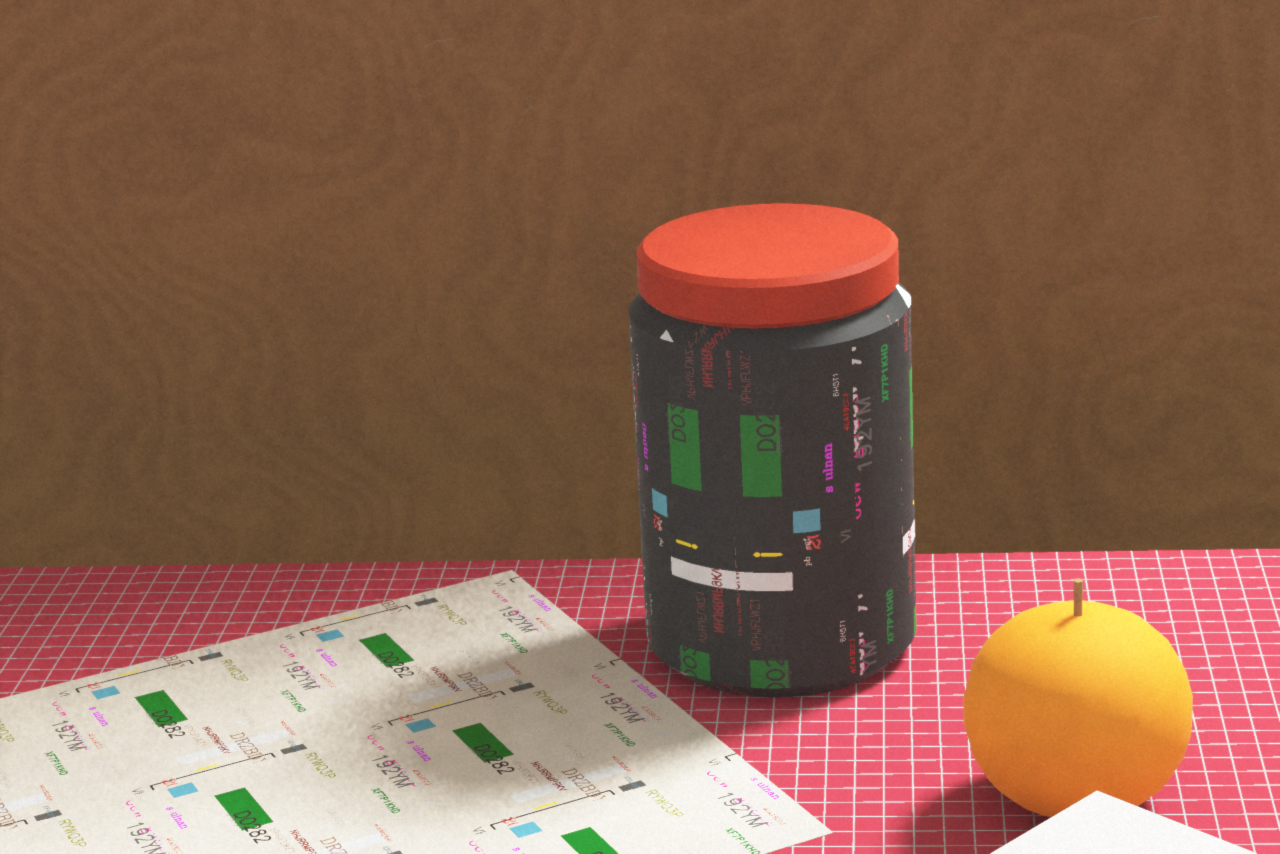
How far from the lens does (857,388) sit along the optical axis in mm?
819

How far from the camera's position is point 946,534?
1.071 meters

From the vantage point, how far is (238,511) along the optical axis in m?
1.090

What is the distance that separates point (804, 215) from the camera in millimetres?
860

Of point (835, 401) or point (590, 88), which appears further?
point (590, 88)

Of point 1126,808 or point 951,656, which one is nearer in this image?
point 1126,808

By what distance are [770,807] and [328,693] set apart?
15.7 centimetres

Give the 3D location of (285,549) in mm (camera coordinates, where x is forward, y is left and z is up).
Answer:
(1095, 137, -47)

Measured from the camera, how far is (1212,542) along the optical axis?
41.86 inches

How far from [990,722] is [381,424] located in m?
0.377

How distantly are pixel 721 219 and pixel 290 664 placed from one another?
19.5cm

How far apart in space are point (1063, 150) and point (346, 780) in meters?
0.366

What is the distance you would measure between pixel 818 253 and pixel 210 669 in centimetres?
23.6

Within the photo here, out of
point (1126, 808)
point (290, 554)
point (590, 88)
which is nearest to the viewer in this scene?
point (1126, 808)

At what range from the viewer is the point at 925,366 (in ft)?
3.435

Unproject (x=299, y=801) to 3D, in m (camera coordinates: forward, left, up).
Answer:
(0.808, 0.097, -0.107)

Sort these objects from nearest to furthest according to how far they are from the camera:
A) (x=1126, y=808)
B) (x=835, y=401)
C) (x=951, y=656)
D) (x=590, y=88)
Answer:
(x=1126, y=808), (x=835, y=401), (x=951, y=656), (x=590, y=88)

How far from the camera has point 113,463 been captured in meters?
1.087

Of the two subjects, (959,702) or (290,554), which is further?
(290,554)

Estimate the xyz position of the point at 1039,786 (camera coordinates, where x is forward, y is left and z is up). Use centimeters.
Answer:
(75.4, -10.6, -9.6)

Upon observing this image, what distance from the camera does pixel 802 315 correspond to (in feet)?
2.651

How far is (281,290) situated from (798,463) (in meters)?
0.303

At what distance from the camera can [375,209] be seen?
1042 millimetres
